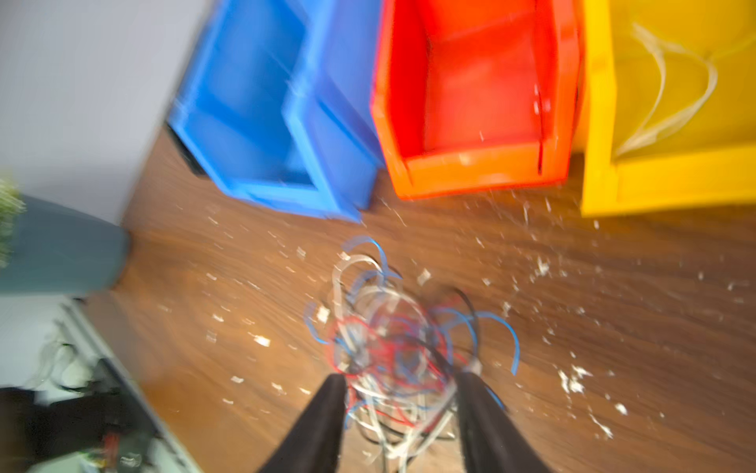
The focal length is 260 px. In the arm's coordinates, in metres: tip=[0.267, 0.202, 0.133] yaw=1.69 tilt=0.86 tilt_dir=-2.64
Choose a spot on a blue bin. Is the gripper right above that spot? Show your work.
Blue bin: pixel (271, 120)
Going straight down, the gripper lands at: (454, 359)
Gap right in the picture ≈ -0.187 m
Gap up in the picture ≈ 0.233 m
Picture right, in the arm's axes = (cos(yaw), sin(yaw)) = (cos(1.69), sin(1.69)) = (-0.119, 0.993)
Picture up, in the arm's axes = (-sin(yaw), cos(yaw)) = (-0.993, -0.119)
Move = gap right × picture right + gap up × picture up = -0.187 × (-0.119, 0.993) + 0.233 × (-0.993, -0.119) = (-0.209, -0.213) m
New position = tip + move = (0.267, 0.202) + (-0.209, -0.213) = (0.058, -0.011) m
Length of the move = √((-0.209)² + (-0.213)²) = 0.298 m
Lined up (within 0.02 m)? 0.298 ≥ 0.02, so no
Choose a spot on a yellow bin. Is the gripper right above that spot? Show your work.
Yellow bin: pixel (670, 53)
Going straight down, the gripper lands at: (454, 359)
Gap right in the picture ≈ 0.170 m
Gap up in the picture ≈ 0.200 m
Picture right, in the arm's axes = (cos(yaw), sin(yaw)) = (cos(1.69), sin(1.69)) = (-0.119, 0.993)
Picture up, in the arm's axes = (-sin(yaw), cos(yaw)) = (-0.993, -0.119)
Move = gap right × picture right + gap up × picture up = 0.170 × (-0.119, 0.993) + 0.200 × (-0.993, -0.119) = (-0.219, 0.145) m
New position = tip + move = (0.267, 0.202) + (-0.219, 0.145) = (0.048, 0.347) m
Length of the move = √((-0.219)² + 0.145²) = 0.263 m
Lined up (within 0.02 m)? 0.263 ≥ 0.02, so no
